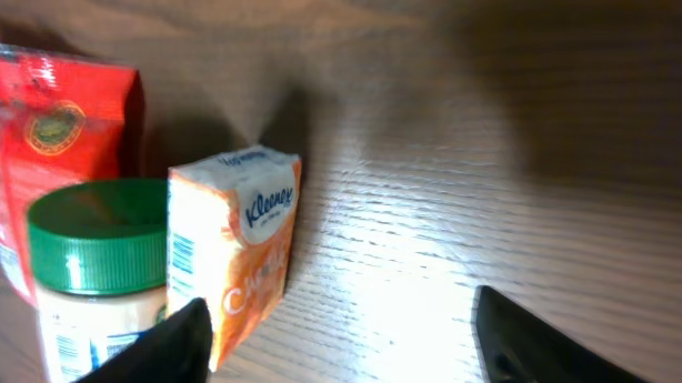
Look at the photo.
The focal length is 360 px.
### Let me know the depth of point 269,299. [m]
Somewhere near 0.153 meters.

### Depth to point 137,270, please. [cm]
It's roughly 13.2 centimeters from the lens.

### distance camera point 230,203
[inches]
Around 4.3 inches.

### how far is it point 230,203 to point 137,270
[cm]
Best guess: 5.4 centimeters.

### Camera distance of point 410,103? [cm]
About 13.0 centimeters from the camera.

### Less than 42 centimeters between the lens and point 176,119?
yes

